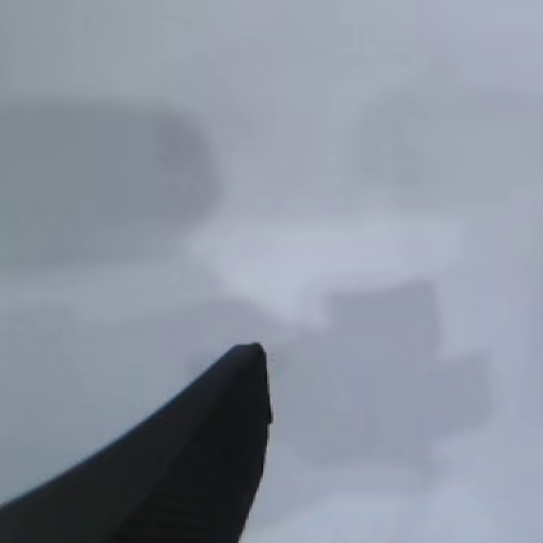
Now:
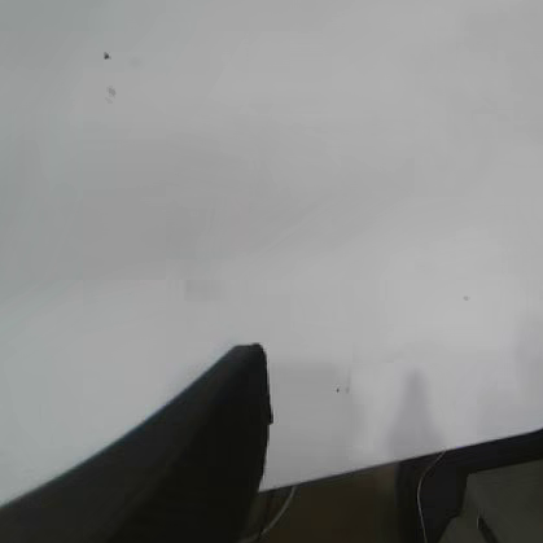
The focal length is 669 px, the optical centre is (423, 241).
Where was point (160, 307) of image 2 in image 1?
out of view
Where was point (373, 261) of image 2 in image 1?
out of view
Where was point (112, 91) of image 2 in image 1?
out of view
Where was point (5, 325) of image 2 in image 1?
out of view
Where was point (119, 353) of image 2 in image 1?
out of view
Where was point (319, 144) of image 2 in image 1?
out of view
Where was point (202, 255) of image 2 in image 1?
out of view
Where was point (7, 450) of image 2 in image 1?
out of view
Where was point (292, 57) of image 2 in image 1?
out of view
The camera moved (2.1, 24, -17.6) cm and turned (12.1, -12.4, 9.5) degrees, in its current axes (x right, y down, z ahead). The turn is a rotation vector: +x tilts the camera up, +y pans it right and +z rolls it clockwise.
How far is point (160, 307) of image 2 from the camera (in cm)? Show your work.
Match in image 1: out of view, so can't triangulate
Depth by eye: about 29.9 cm
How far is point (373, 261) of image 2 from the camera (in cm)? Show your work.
Match in image 1: out of view, so can't triangulate
Depth by eye: about 31.0 cm
